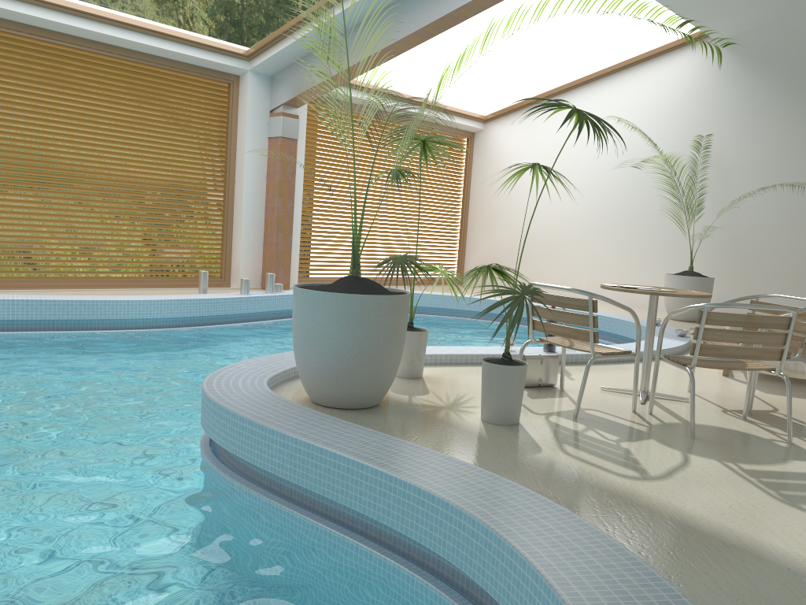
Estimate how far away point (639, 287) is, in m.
4.62
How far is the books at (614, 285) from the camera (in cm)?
470.5
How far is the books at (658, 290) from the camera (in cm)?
455.2
